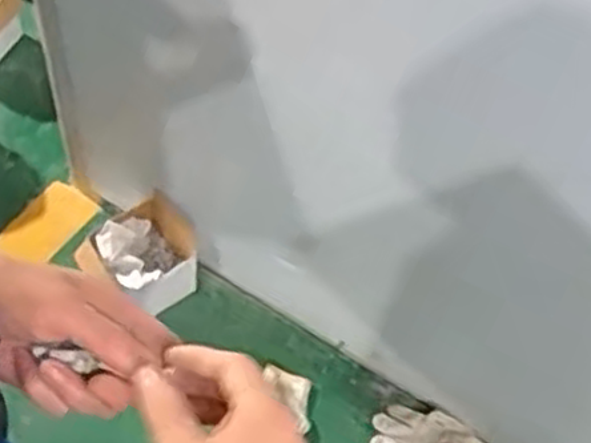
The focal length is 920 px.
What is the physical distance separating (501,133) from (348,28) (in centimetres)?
18.3

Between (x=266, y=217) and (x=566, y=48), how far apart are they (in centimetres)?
63.2

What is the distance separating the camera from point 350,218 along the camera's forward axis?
1.22 metres

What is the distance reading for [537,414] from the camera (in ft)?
4.22

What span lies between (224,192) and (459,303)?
38.1 centimetres

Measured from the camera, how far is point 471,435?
4.616 ft

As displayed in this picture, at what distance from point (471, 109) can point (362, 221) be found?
33.8cm

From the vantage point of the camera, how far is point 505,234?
104.8 centimetres

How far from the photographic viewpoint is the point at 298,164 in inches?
47.09

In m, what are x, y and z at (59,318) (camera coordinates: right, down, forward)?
(-0.118, 0.049, 0.455)

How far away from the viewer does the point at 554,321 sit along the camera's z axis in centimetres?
113.1

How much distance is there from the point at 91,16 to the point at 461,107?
55.0 centimetres

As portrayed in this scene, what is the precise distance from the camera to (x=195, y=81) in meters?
1.19

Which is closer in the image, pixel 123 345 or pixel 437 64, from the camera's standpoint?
pixel 123 345

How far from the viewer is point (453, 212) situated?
108.3 centimetres

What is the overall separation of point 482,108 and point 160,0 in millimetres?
428

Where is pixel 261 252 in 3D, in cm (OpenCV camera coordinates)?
(-5.2, 4.8, 140.4)

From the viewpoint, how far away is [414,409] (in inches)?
56.13

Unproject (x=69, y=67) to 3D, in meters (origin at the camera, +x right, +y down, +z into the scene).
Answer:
(-0.325, -0.221, 1.334)
